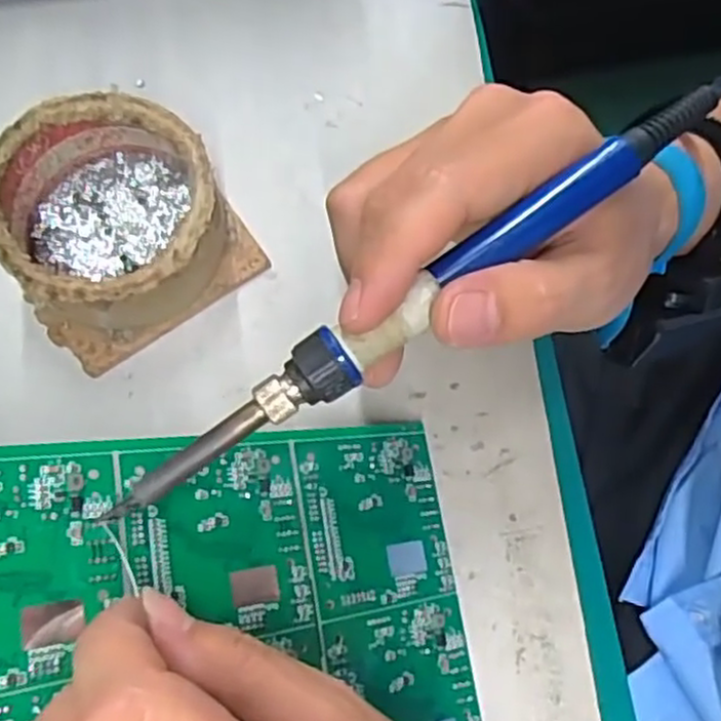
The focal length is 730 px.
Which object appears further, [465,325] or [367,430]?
[367,430]

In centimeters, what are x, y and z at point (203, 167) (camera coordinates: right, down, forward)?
(-5.8, -7.2, 27.2)

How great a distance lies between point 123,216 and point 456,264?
0.16 meters

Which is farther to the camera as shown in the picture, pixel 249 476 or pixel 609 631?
pixel 609 631

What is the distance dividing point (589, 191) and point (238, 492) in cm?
14.1

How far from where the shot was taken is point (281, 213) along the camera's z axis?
1.021 ft

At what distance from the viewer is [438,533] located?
27.4cm

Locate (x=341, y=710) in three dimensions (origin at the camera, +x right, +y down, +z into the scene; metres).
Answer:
(-0.005, 0.091, 0.191)

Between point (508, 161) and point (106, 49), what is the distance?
217mm

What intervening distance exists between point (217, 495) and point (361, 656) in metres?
0.07

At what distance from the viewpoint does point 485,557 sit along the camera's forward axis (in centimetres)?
28.0

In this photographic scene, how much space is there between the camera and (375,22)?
337 millimetres

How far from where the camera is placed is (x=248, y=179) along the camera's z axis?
1.032 ft

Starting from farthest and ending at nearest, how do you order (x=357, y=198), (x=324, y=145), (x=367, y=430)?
(x=324, y=145)
(x=367, y=430)
(x=357, y=198)

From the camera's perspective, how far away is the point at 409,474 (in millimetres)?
276

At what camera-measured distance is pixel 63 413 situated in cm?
28.9

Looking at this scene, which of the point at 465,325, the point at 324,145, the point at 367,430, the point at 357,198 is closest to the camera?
the point at 465,325

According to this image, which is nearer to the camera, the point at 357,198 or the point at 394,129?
the point at 357,198

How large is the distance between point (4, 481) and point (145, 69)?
0.21 metres

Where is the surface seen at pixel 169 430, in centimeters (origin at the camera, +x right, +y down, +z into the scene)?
(-7.6, 2.8, 29.0)

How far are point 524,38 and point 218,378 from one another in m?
0.42

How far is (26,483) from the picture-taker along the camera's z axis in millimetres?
204

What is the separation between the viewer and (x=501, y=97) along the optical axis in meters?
0.22
